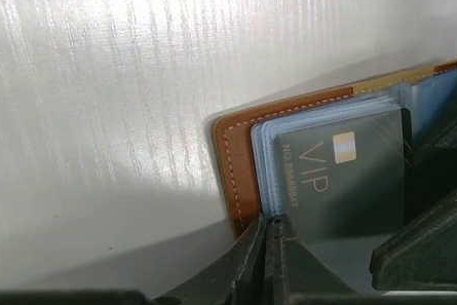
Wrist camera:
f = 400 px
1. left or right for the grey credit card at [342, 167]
right
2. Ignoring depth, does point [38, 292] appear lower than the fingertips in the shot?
yes
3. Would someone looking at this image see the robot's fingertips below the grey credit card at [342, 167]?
yes
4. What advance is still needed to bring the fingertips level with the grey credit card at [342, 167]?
about 2.0cm
